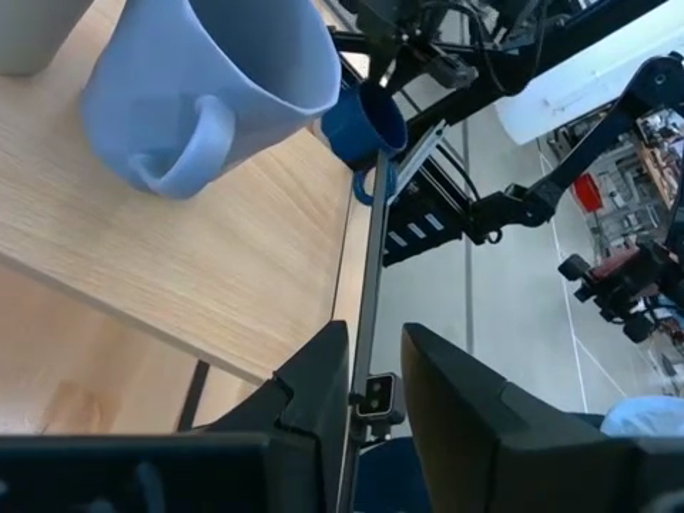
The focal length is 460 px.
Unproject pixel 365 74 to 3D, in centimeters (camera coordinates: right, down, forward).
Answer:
(3.2, -25.1, 64.1)

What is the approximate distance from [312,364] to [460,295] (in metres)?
2.363

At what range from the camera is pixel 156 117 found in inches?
7.21

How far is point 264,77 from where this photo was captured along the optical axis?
23.2 centimetres

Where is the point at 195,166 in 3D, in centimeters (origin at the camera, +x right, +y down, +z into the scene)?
(-5.1, -3.2, 16.0)

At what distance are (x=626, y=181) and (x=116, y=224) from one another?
490.2 centimetres

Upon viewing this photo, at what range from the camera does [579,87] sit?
350.6 centimetres

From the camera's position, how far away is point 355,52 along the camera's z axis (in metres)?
0.589

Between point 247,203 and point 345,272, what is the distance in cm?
9.2

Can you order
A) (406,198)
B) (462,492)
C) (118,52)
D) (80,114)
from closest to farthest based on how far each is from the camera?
(462,492), (118,52), (80,114), (406,198)

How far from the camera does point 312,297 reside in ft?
0.984

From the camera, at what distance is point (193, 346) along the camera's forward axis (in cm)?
22.2

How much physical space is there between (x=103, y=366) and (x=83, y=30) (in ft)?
0.755

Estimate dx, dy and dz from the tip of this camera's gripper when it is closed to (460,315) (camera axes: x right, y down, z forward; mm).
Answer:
(577, 271, 2172)

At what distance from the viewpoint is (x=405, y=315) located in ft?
6.277

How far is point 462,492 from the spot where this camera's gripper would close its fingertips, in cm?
4.6

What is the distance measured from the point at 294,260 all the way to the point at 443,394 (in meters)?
0.232

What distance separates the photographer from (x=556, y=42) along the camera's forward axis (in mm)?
559

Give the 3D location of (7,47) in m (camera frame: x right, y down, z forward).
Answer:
(-0.137, -0.085, 0.185)

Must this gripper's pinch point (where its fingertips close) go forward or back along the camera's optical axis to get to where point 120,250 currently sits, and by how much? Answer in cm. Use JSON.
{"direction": "forward", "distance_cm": 10.1}

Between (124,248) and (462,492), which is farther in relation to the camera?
(124,248)

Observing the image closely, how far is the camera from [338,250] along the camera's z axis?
0.341 metres

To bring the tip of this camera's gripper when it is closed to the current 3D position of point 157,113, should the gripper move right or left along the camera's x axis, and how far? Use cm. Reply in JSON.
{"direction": "left", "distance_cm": 8.1}

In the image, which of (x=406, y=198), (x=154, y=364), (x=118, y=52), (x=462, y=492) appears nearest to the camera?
(x=462, y=492)

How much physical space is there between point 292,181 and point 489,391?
27.4 cm

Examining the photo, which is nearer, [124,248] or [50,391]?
[124,248]

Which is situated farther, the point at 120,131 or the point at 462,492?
the point at 120,131
